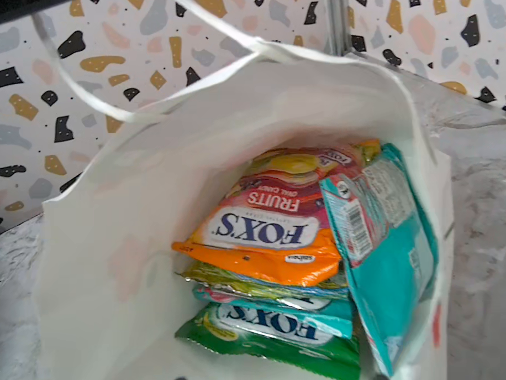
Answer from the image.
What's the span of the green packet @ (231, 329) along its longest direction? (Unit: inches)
5.1 in
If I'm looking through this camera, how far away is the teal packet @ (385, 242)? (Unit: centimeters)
26.6 cm
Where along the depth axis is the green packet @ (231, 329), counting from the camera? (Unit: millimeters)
283 mm
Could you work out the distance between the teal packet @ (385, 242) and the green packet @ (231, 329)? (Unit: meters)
0.131 m
